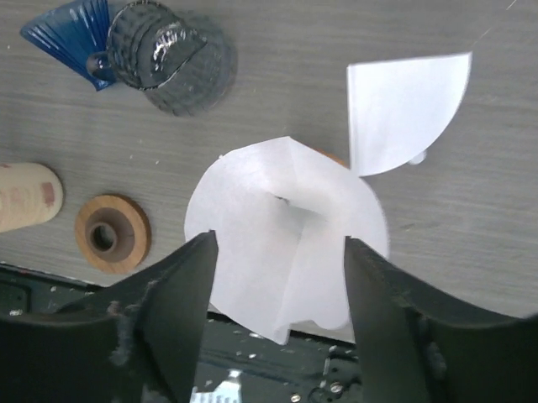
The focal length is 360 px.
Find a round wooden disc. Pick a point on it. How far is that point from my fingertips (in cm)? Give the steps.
Where the fingertips would meet: at (277, 243), depth ≈ 14.9 cm
Round wooden disc: at (113, 235), depth ≈ 43.2 cm
Forward = object depth - fingertip depth = 43.2 - 14.9 = 28.3 cm
Right of the fingertips ≈ -20.1 cm
Down from the fingertips ≈ 2.2 cm
Straight-line distance = √(forward² + right² + down²) = √(28.3² + (-20.1)² + 2.2²) = 34.8 cm
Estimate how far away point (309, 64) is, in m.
0.387
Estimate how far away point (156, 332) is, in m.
0.082
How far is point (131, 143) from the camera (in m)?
0.438
